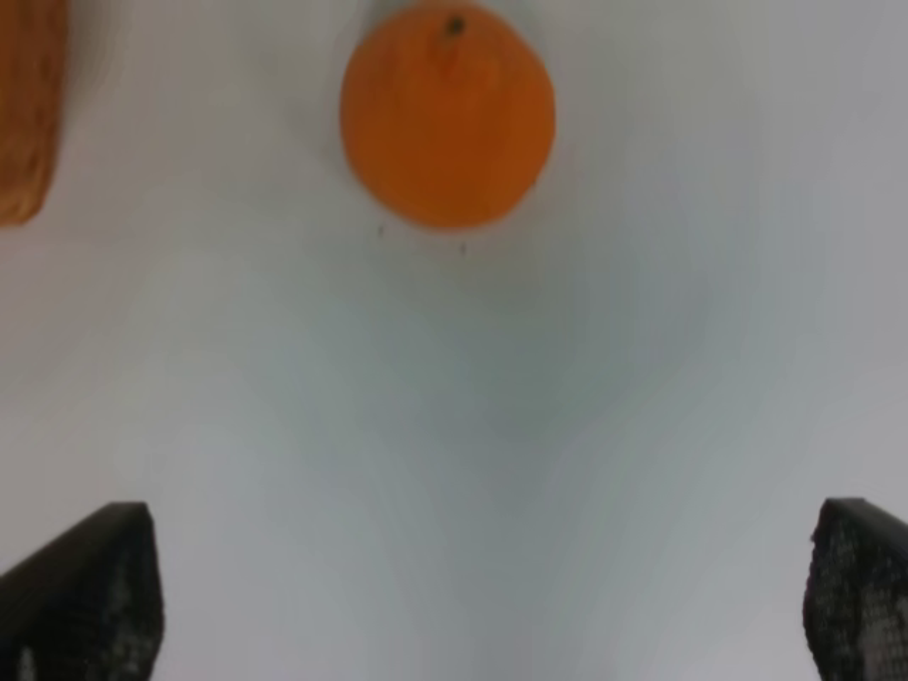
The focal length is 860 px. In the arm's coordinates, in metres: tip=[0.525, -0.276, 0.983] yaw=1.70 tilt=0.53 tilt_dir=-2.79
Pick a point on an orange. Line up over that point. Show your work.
Orange: at (446, 95)
Spot straight below the gripper: (520, 482)
Offset right in the image ≈ -0.022 m
Offset up in the image ≈ 0.138 m
Image right, in the arm's axes = (cos(yaw), sin(yaw)) = (cos(1.70), sin(1.70)) = (-0.129, 0.992)
Image up, in the arm's axes = (-sin(yaw), cos(yaw)) = (-0.992, -0.129)
Move = offset right · image right + offset up · image up = -0.022 · (-0.129, 0.992) + 0.138 · (-0.992, -0.129) = (-0.134, -0.040) m
Target = tip + move = (0.525, -0.276) + (-0.134, -0.040) = (0.391, -0.316) m
Distance to move = √((-0.134)² + (-0.040)²) = 0.140 m
Lined up before moving (within 0.02 m)? 0.140 ≥ 0.02, so no
